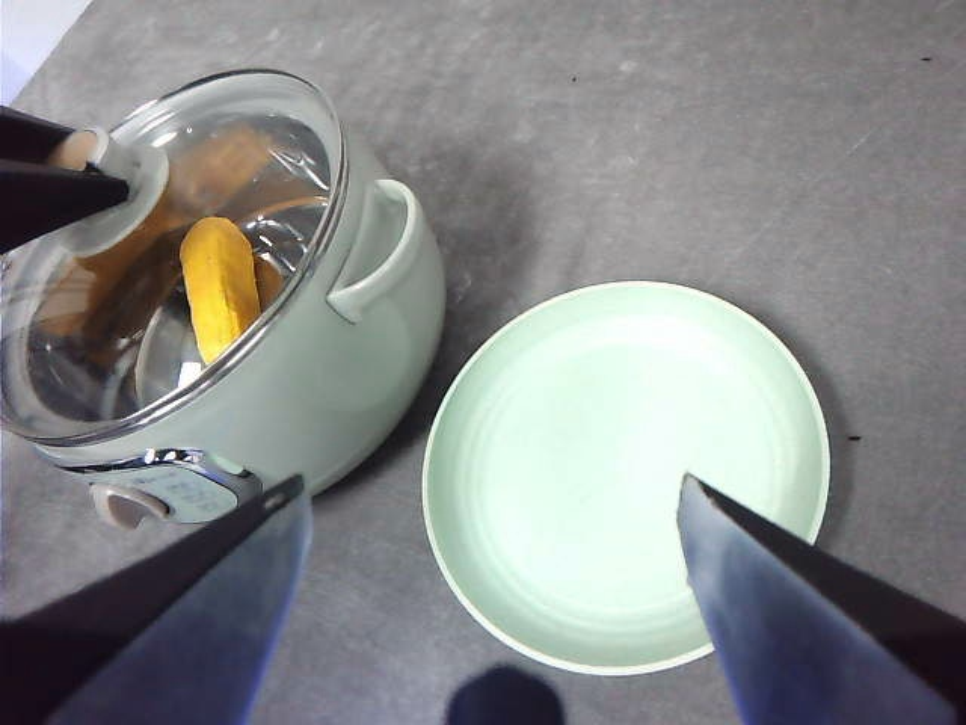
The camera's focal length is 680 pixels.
[request] In a straight line, how far is the plate seen at (622, 385) from the fingertips?
[reply] 9.8 in.
[request] What forward distance along the gripper's pointing direction separates the fingertips from the yellow corn seen at (216, 249)?
[reply] Close to 12.3 in.
[request] Where does the yellow corn seen at (216, 249) sit laterally compared with the fingertips?
[reply] 6.9 in left, roughly.
[request] Euclidean distance, fingertips → the lid seen at (98, 348)?
[reply] Close to 15.6 in.
